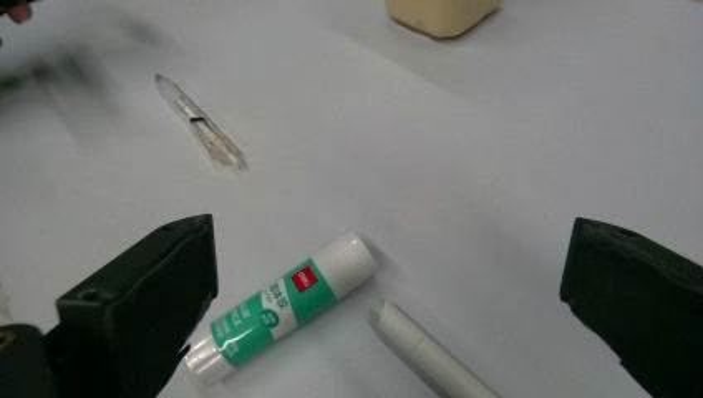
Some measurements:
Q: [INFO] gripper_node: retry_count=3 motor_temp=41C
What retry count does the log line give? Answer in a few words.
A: 3 retries
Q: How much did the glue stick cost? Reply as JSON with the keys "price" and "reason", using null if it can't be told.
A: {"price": null, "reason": "The photo does not show what the glue stick cost."}
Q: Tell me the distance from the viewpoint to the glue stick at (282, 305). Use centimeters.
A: About 16.7 cm.
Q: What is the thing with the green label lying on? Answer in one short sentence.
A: It is lying on a pale, plain surface.
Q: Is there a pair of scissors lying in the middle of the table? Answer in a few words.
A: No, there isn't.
